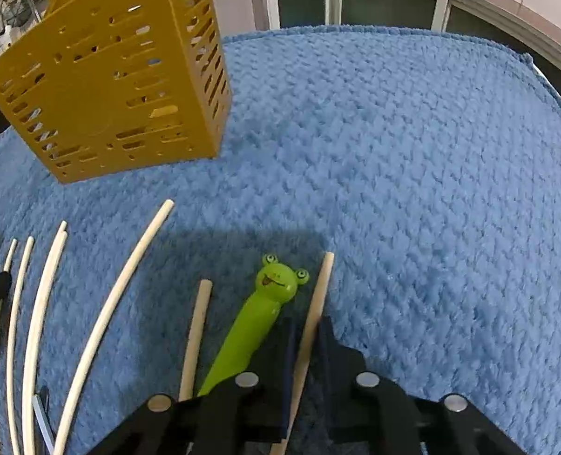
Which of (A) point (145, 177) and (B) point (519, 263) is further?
(A) point (145, 177)

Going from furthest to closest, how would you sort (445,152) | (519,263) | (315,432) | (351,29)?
1. (351,29)
2. (445,152)
3. (519,263)
4. (315,432)

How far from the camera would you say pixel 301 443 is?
96 millimetres

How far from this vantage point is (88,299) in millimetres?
139

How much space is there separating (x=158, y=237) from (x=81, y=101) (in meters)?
0.099

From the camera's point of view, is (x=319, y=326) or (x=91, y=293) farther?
(x=91, y=293)

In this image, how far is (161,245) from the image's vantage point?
0.151m

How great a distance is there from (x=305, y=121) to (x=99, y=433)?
0.231m

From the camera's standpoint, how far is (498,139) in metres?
0.172

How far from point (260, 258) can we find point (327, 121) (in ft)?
0.356

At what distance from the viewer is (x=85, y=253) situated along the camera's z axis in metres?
0.154

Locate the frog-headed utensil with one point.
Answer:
(258, 321)

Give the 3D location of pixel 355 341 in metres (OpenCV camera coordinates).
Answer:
(0.033, 0.051, 0.117)

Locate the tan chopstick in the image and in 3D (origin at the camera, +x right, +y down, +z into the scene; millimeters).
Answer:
(321, 289), at (18, 28, 127)

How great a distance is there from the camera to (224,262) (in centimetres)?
14.2

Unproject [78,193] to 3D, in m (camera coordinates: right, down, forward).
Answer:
(-0.158, -0.030, 0.182)

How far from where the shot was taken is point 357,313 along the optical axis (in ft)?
0.402

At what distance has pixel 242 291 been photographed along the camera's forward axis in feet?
0.438

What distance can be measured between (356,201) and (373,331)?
2.74 inches
